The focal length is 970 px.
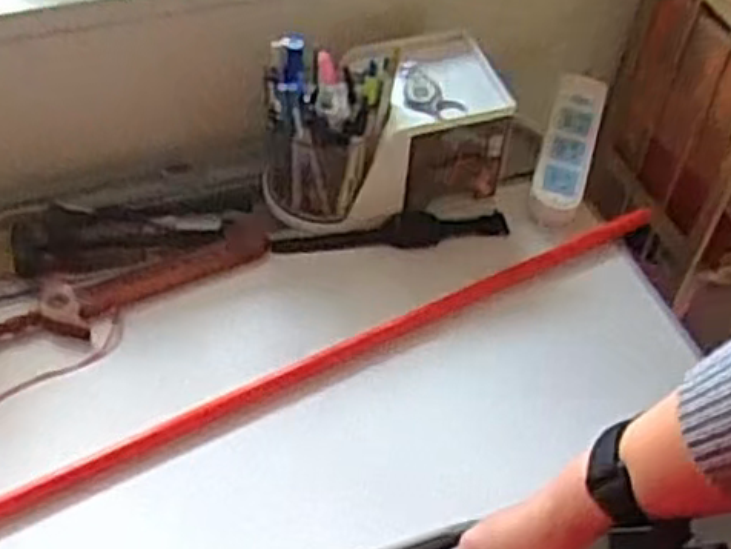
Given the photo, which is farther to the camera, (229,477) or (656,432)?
(229,477)

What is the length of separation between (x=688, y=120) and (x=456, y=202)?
1.003ft

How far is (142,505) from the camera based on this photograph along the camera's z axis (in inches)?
30.96

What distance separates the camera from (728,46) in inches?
41.78

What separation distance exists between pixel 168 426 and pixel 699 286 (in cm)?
73.5

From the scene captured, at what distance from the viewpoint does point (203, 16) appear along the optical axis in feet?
3.169

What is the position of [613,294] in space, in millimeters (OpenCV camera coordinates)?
(245, 22, 975)

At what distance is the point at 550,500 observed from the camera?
0.574m

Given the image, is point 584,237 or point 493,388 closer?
point 493,388

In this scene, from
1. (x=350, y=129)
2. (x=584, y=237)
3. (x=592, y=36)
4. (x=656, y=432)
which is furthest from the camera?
(x=592, y=36)

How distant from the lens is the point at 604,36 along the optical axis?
3.833 ft

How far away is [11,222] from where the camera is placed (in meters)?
0.927

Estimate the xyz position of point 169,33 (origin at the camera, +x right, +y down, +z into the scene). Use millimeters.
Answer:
(-188, -226, 972)

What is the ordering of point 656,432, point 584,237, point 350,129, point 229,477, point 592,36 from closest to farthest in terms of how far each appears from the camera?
point 656,432 → point 229,477 → point 350,129 → point 584,237 → point 592,36

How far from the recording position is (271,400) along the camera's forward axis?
83.2cm

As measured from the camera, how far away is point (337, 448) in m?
0.845

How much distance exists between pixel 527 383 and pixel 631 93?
38.7cm

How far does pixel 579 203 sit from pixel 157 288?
43.4cm

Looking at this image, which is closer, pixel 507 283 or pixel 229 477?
pixel 229 477

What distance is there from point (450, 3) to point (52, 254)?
49.2 cm

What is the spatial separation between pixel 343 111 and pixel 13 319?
353mm

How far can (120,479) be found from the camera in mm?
784

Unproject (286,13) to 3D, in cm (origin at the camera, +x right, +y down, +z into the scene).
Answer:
(-7.8, -25.0, 99.4)
